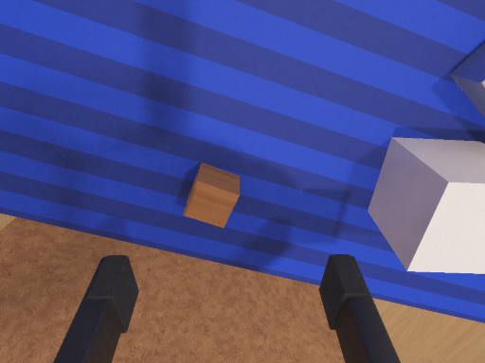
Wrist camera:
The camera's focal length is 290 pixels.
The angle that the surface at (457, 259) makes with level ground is 0°.
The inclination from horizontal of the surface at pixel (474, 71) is 90°.
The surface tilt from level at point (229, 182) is 90°.
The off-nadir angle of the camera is 30°.
